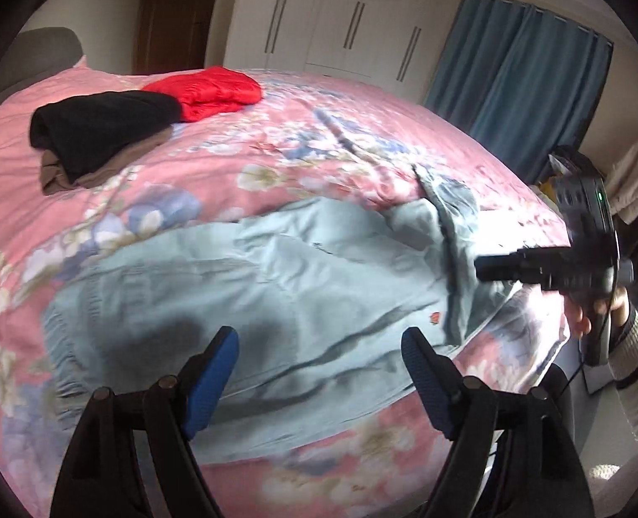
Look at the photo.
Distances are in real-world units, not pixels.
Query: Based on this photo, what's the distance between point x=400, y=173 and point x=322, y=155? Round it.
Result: It comes to 14 centimeters.
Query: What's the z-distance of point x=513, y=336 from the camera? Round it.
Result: Roughly 21 centimeters.
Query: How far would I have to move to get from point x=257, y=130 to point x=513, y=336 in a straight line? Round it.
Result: Looks like 52 centimeters.
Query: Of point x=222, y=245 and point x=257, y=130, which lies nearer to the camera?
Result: Point x=222, y=245, I think.
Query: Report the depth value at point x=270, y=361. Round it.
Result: It's about 15 centimeters away.
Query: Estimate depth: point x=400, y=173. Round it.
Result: It's roughly 43 centimeters from the lens.
